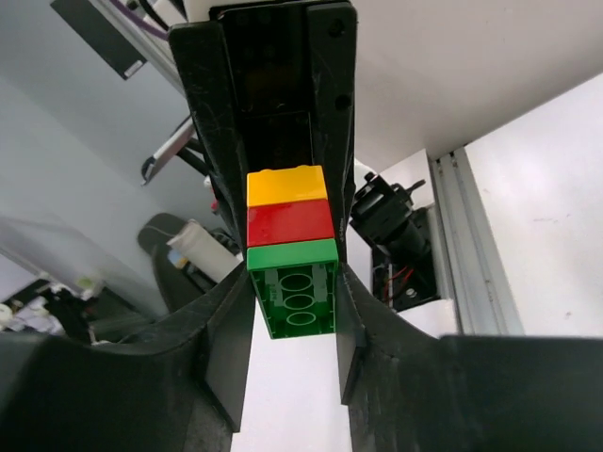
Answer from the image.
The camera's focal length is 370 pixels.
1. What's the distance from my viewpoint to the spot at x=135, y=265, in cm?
Around 267.2 centimeters
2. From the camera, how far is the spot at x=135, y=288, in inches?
Around 108.2 inches
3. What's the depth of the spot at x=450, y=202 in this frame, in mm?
Around 618 millimeters
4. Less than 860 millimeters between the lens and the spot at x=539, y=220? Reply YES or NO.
YES
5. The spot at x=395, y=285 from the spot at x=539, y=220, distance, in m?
Around 0.210 meters
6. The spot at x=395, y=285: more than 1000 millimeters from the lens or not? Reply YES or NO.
NO
